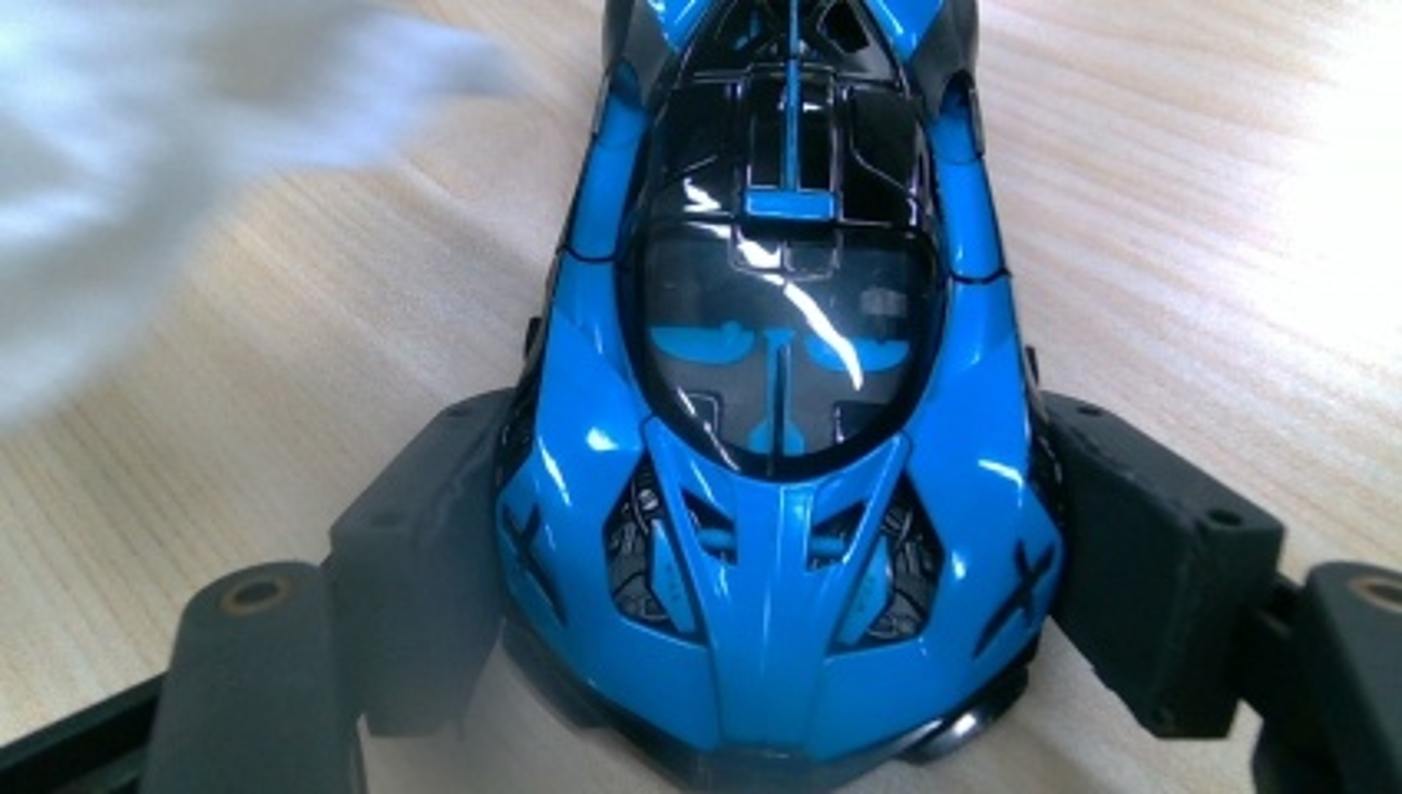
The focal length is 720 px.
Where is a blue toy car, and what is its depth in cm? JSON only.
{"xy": [782, 537], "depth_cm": 7.1}
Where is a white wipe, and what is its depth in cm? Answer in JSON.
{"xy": [173, 97], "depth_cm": 15.5}
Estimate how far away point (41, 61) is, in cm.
16.1
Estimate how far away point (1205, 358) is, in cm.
11.9
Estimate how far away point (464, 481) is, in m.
0.072
